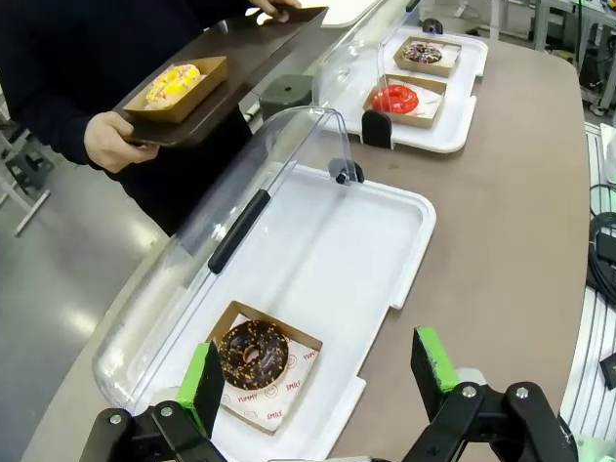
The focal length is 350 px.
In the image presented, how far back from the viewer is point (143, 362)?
28.8cm

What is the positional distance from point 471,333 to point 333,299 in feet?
0.624

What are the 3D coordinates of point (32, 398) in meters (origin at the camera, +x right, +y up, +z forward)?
(-1.581, -0.953, 1.411)

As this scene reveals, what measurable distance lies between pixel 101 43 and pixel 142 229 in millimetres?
1644

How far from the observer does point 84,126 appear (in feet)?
1.328

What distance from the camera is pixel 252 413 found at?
39.3cm

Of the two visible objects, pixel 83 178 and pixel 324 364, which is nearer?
pixel 324 364

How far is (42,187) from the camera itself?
255.3 cm

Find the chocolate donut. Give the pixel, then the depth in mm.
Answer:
(254, 353), 419 mm

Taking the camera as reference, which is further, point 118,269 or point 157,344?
point 118,269

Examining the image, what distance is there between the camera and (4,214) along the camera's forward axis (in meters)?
2.523

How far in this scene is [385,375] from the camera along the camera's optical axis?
40.3 cm

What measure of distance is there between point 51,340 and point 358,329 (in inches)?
79.76

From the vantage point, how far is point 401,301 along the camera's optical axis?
0.427 metres

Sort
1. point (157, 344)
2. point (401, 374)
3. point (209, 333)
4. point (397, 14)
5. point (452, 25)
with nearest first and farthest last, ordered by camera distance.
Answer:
point (157, 344) → point (401, 374) → point (209, 333) → point (397, 14) → point (452, 25)

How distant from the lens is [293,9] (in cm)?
55.0

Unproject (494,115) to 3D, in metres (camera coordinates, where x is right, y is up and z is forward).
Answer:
(0.374, 0.232, 0.616)

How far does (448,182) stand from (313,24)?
1.141 ft
